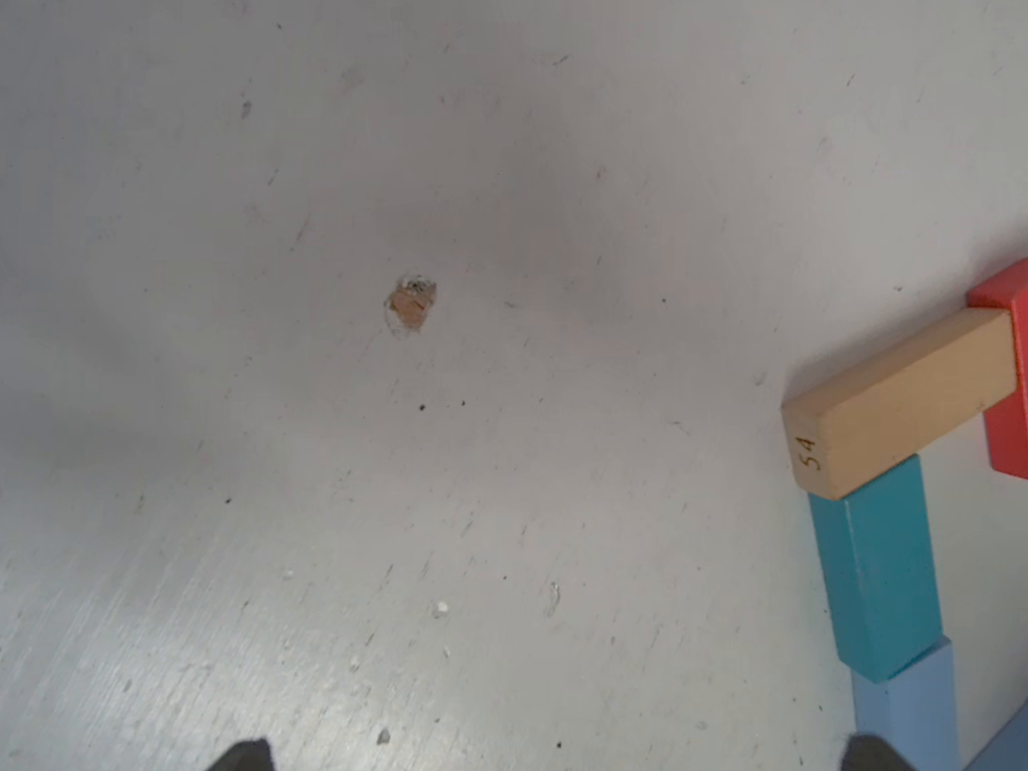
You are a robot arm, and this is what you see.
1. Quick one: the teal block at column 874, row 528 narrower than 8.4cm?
Yes.
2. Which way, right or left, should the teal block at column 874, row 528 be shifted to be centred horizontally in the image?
Left.
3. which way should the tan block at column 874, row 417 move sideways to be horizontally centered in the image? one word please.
Left.
